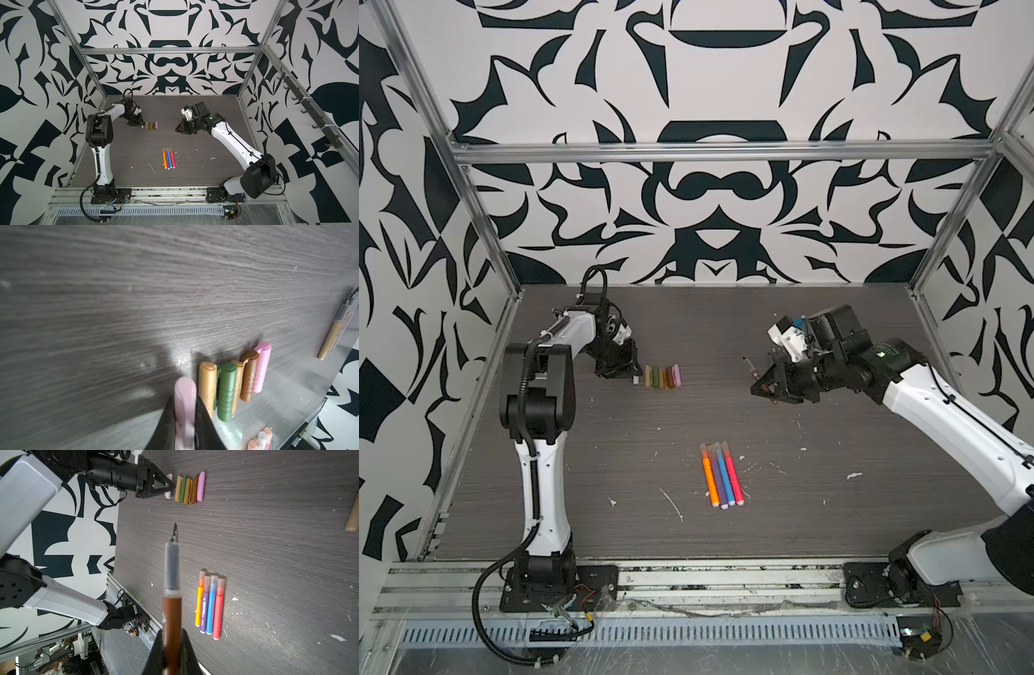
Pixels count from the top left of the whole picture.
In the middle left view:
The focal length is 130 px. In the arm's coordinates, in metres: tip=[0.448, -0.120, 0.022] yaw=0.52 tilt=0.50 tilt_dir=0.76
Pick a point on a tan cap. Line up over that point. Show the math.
Tan cap: at (207, 380)
Where the gripper would land: (178, 397)
Error right in the picture ≈ 0.018 m
Error up in the picture ≈ 0.016 m
Picture right, in the arm's axes = (cos(yaw), sin(yaw)) = (cos(0.52), sin(0.52)) = (0.868, 0.497)
Picture up, in the arm's axes = (-sin(yaw), cos(yaw)) = (-0.497, 0.868)
Move = error right × picture right + error up × picture up = 0.018 × (0.868, 0.497) + 0.016 × (-0.497, 0.868) = (0.008, 0.023) m
Target = tip + move = (0.448, -0.120) + (0.008, 0.023) = (0.456, -0.097) m
Distance to move = √(0.008² + 0.023²) = 0.024 m
Lined up before the move (within 0.02 m)? 0.024 ≥ 0.02, so no
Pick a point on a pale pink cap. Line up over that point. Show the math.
Pale pink cap: at (185, 392)
Where the gripper would land: (178, 397)
Error right in the picture ≈ -0.006 m, ignoring height (the point only appears right of the landing spot because of the viewpoint)
Error up in the picture ≈ 0.026 m
Picture right, in the arm's axes = (cos(yaw), sin(yaw)) = (cos(0.52), sin(0.52)) = (0.868, 0.497)
Picture up, in the arm's axes = (-sin(yaw), cos(yaw)) = (-0.497, 0.868)
Move = error right × picture right + error up × picture up = -0.006 × (0.868, 0.497) + 0.026 × (-0.497, 0.868) = (-0.018, 0.020) m
Target = tip + move = (0.448, -0.120) + (-0.018, 0.020) = (0.430, -0.100) m
Distance to move = √((-0.018)² + 0.020²) = 0.027 m
Lined up before the move (within 0.02 m)? 0.027 ≥ 0.02, so no
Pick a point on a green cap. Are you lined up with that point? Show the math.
Green cap: at (225, 390)
Where the gripper would land: (178, 397)
Error right in the picture ≈ 0.038 m
Error up in the picture ≈ 0.000 m
Picture right, in the arm's axes = (cos(yaw), sin(yaw)) = (cos(0.52), sin(0.52)) = (0.868, 0.497)
Picture up, in the arm's axes = (-sin(yaw), cos(yaw)) = (-0.497, 0.868)
Move = error right × picture right + error up × picture up = 0.038 × (0.868, 0.497) + 0.000 × (-0.497, 0.868) = (0.033, 0.019) m
Target = tip + move = (0.448, -0.120) + (0.033, 0.019) = (0.481, -0.101) m
Distance to move = √(0.033² + 0.019²) = 0.038 m
Lined up (within 0.02 m)? 0.038 ≥ 0.02, so no
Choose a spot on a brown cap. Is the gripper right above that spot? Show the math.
Brown cap: at (249, 377)
Where the gripper would land: (178, 397)
Error right in the picture ≈ 0.074 m
Error up in the picture ≈ -0.002 m
Picture right, in the arm's axes = (cos(yaw), sin(yaw)) = (cos(0.52), sin(0.52)) = (0.868, 0.497)
Picture up, in the arm's axes = (-sin(yaw), cos(yaw)) = (-0.497, 0.868)
Move = error right × picture right + error up × picture up = 0.074 × (0.868, 0.497) + (-0.002) × (-0.497, 0.868) = (0.065, 0.035) m
Target = tip + move = (0.448, -0.120) + (0.065, 0.035) = (0.513, -0.085) m
Distance to move = √(0.065² + 0.035²) = 0.074 m
Lined up (within 0.02 m)? 0.074 ≥ 0.02, so no
